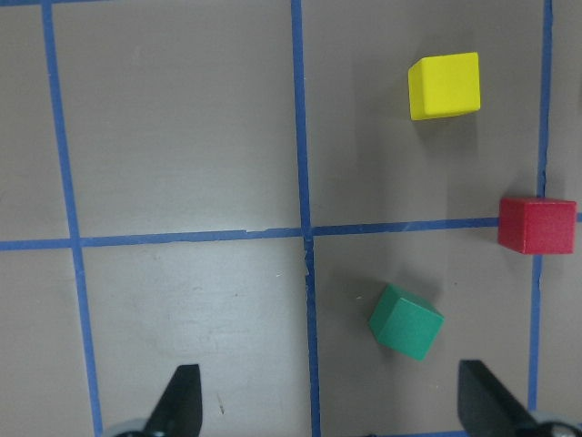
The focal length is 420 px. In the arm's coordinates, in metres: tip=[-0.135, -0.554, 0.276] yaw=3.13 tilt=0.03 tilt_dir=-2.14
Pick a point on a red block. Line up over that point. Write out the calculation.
Red block: at (536, 227)
Where the gripper would land: (303, 251)
Offset right in the image ≈ 0.214 m
Offset up in the image ≈ 0.026 m
Image right, in the arm's axes = (cos(yaw), sin(yaw)) = (cos(3.13), sin(3.13)) = (-1.000, 0.012)
Image up, in the arm's axes = (-sin(yaw), cos(yaw)) = (-0.012, -1.000)
Move = offset right * image right + offset up * image up = 0.214 * (-1.000, 0.012) + 0.026 * (-0.012, -1.000) = (-0.214, -0.023) m
New position = tip + move = (-0.135, -0.554) + (-0.214, -0.023) = (-0.349, -0.577) m
Distance to move = sqrt((-0.214)^2 + (-0.023)^2) = 0.215 m
Lined up before the move (within 0.02 m)? 0.215 >= 0.02, so no
